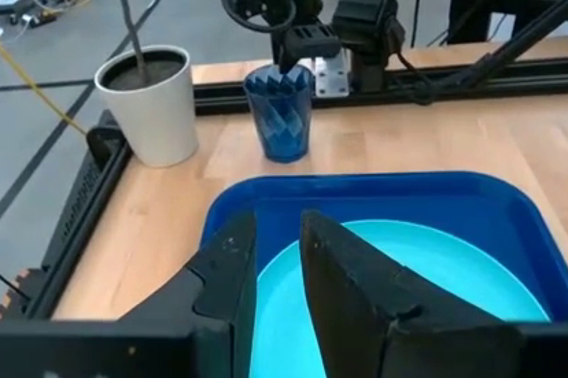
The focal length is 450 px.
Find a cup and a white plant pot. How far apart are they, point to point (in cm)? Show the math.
Cup: at (279, 92), depth ≈ 55.7 cm
White plant pot: at (154, 110), depth ≈ 56.8 cm
Gap across the image ≈ 16.0 cm
Depth gap = 56.8 - 55.7 = 1.1 cm
Distance = √(gap across the image² + depth gap²) = √(16.0² + 1.1²) = 16.0 cm
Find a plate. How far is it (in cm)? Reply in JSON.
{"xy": [287, 377], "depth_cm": 37.1}
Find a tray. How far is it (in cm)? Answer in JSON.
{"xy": [461, 203], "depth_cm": 50.7}
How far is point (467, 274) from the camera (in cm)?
41.2
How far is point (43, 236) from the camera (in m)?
1.759
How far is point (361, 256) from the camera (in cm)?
7.9
